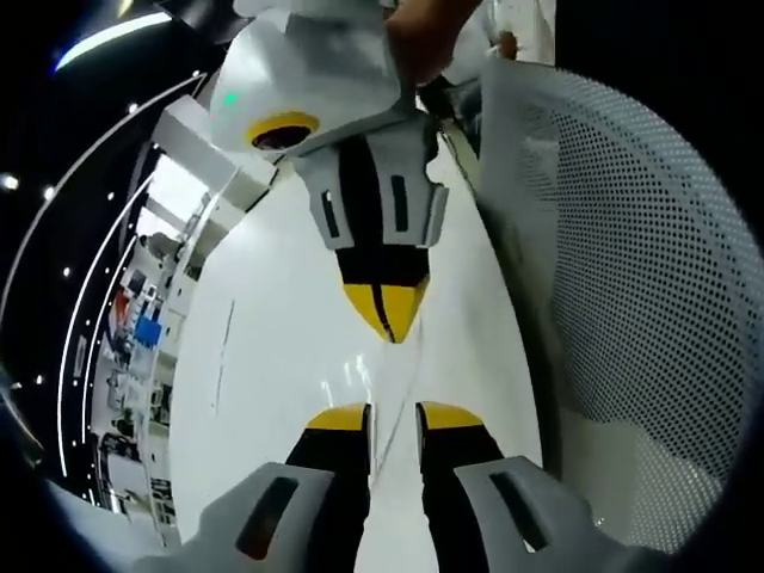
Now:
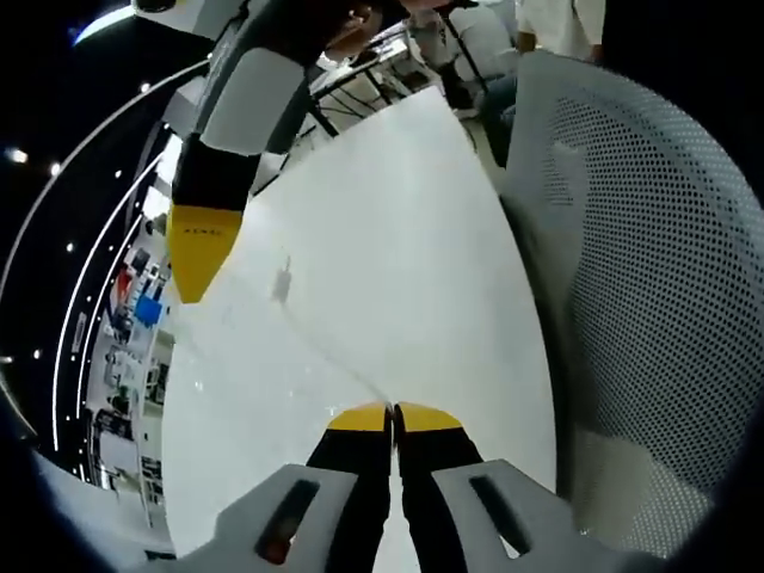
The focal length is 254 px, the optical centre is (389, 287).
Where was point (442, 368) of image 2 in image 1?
[429, 365]
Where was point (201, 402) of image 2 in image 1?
[207, 415]
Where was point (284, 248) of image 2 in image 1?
[278, 262]
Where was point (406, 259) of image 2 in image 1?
hidden
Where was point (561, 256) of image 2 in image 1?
[535, 252]
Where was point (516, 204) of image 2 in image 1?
[492, 206]
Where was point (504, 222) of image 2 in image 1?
[480, 223]
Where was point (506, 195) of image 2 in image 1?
[483, 198]
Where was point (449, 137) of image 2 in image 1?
hidden
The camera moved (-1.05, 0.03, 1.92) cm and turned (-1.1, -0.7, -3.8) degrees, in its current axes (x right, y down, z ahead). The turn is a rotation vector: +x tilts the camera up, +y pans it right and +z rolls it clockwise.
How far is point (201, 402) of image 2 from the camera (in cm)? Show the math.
In image 1: (207, 415)
Lens distortion: too large to triangulate
Depth by eye ≈ 42.1 cm
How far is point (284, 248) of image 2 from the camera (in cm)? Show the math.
In image 1: (278, 262)
Lens distortion: small
Corrected for the turn = (278, 262) rotated by (1.1, 0.7, 3.8) degrees = (283, 250)
Disparity in y = 250 − 248 = 2 px, too small to triangulate
Depth by eye ≈ 46.5 cm
